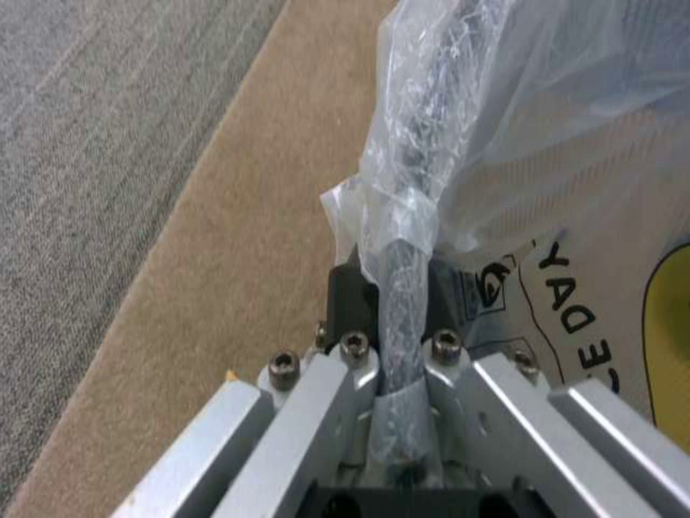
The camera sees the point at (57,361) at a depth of 36.1 centimetres.
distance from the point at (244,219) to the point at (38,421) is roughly 25.2 centimetres
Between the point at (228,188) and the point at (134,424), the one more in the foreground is the point at (134,424).
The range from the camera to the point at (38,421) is 34.2 centimetres.
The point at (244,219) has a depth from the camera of 42.4 centimetres.
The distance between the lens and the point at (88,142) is 46.4 centimetres.
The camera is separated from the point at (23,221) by 41.8 centimetres.
